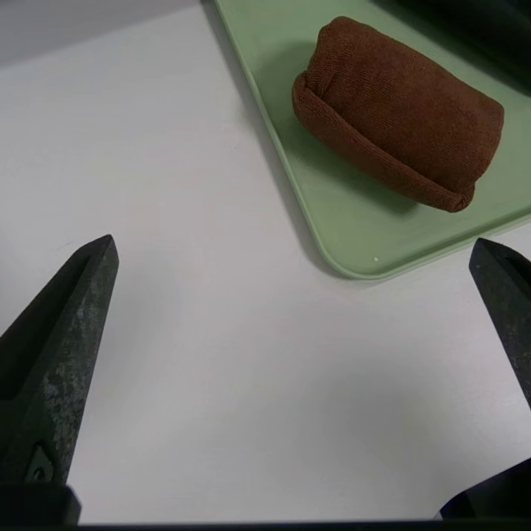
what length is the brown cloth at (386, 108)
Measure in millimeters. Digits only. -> 112
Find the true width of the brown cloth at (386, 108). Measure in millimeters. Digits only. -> 70
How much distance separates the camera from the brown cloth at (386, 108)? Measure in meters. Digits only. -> 0.260
